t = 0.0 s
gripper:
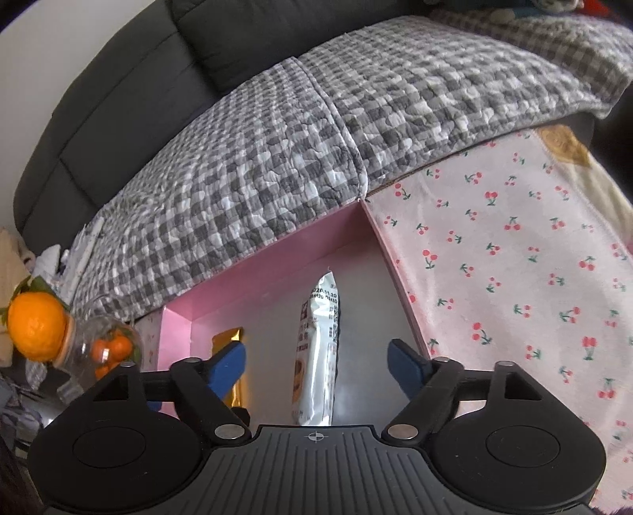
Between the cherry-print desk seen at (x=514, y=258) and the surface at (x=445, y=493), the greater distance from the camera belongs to the cherry-print desk seen at (x=514, y=258).
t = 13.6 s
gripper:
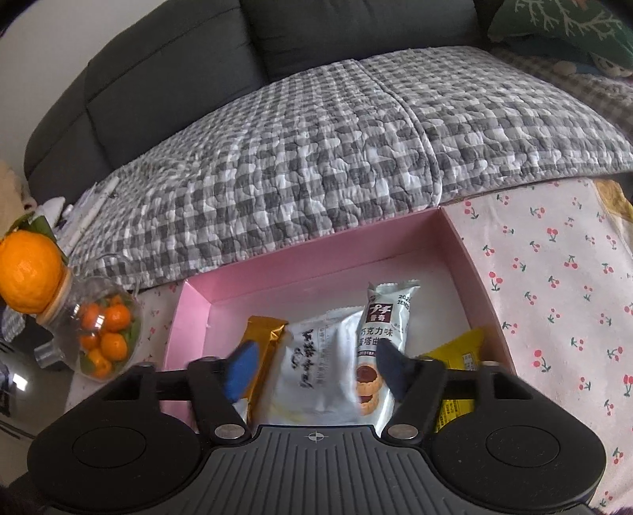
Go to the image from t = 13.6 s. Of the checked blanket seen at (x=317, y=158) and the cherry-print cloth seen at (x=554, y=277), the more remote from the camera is the checked blanket.
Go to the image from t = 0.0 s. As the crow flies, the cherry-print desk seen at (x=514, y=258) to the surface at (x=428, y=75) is 0.221 meters.
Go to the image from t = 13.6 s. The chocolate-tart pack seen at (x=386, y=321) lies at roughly 0.192 meters from the camera.
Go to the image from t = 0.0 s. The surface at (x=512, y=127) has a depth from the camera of 0.223 meters.
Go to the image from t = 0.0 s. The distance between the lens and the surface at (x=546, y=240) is 0.186 meters.
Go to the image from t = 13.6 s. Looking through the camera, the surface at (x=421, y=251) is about 0.248 meters away.
